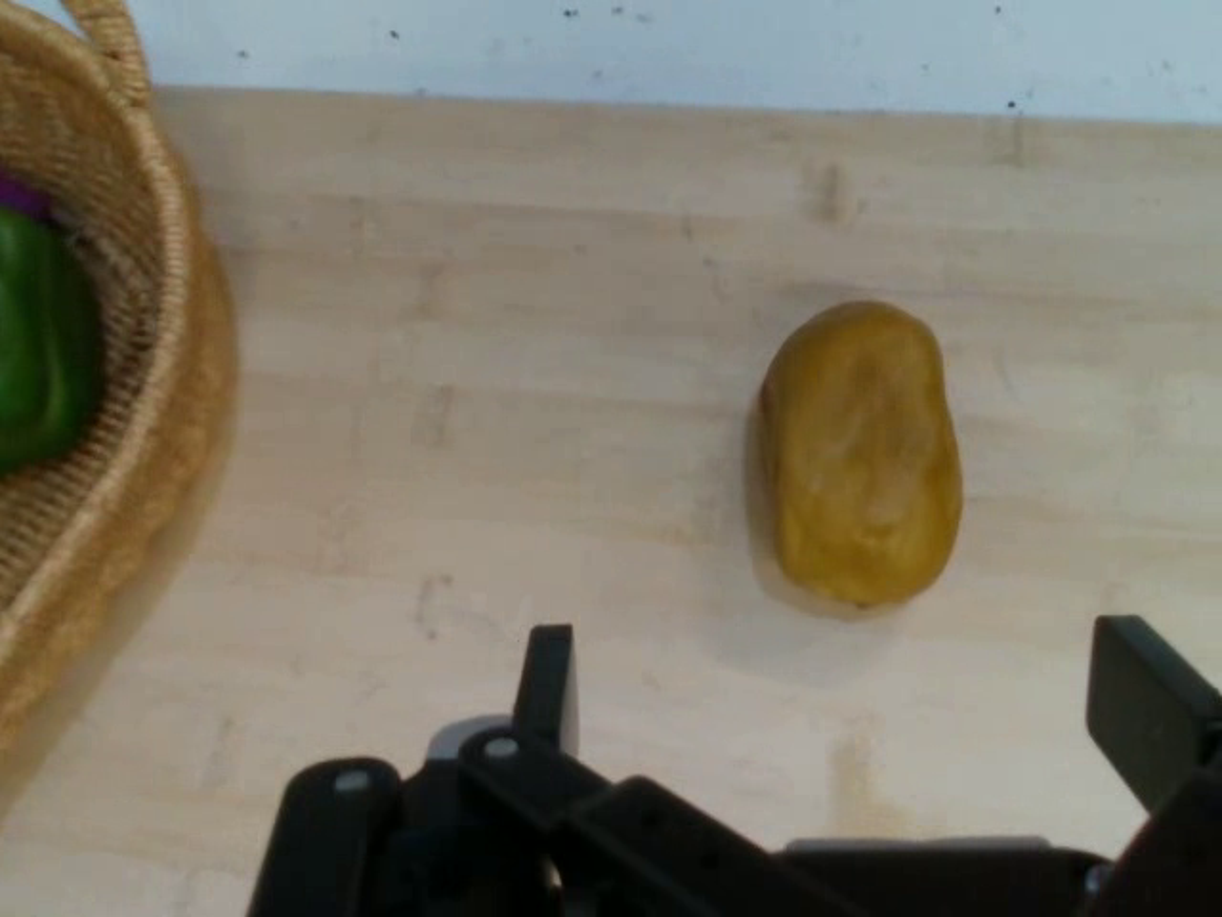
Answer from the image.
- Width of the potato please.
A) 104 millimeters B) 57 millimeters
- B
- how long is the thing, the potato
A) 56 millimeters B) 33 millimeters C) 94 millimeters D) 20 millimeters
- C
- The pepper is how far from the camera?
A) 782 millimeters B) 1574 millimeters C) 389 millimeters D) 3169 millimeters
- C
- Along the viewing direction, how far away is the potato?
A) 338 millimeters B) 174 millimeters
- A
